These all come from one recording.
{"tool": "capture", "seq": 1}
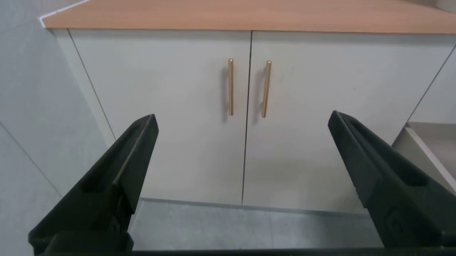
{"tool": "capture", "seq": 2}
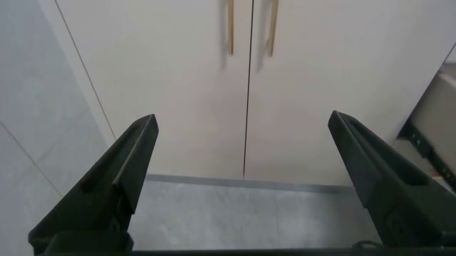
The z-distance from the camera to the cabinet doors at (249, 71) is 0.550m.
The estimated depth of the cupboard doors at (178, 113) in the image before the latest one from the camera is 0.648m.
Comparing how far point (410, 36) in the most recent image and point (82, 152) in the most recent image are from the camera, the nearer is point (410, 36) in the most recent image.
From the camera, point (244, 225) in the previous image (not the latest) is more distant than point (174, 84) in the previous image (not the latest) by 0.420m.
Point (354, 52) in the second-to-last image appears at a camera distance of 0.483m.
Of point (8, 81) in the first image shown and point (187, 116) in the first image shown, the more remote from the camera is point (187, 116) in the first image shown.
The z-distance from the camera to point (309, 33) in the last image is 0.474m.
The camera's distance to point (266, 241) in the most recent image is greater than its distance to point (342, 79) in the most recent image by 0.250m.
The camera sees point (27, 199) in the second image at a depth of 0.497m.
